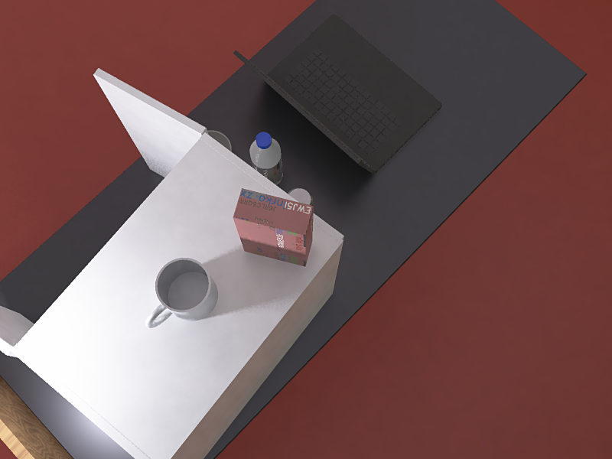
Between the mug seen at (183,292) and the point at (329,125), the greater distance from the camera belongs to the point at (329,125).
The camera sees the point at (131,442) at a depth of 3.1 feet.
The depth of the laptop seen at (351,92) is 5.1 feet.
Looking at the box seen at (274,226) and the bottle seen at (267,157), what sits nearer the lens is the box.
The range from the camera to the point at (242,310) is 3.3 feet.
